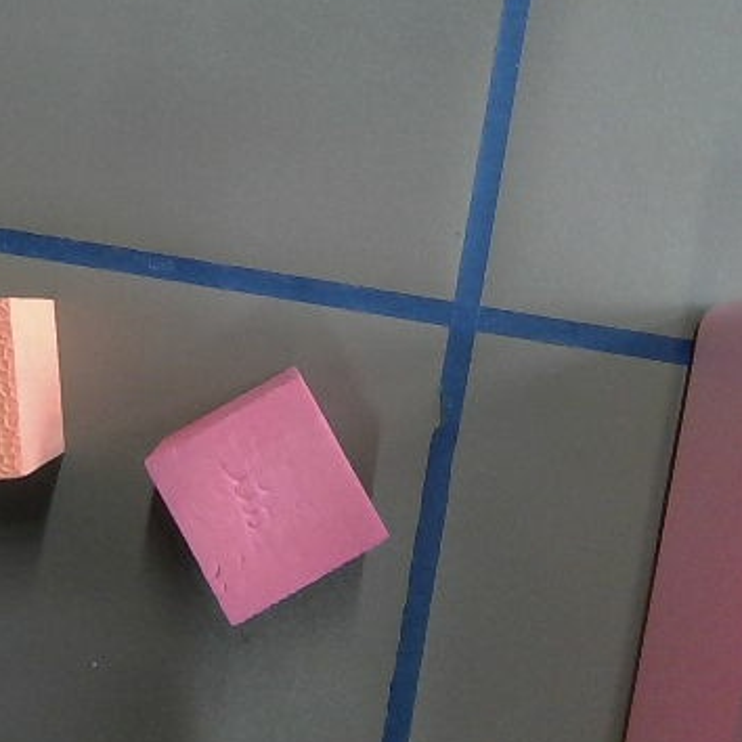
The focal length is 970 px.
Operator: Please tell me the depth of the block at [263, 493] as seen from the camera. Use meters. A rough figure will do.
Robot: 0.32 meters.
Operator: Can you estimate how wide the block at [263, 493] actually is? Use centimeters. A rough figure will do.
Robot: 6 centimeters.
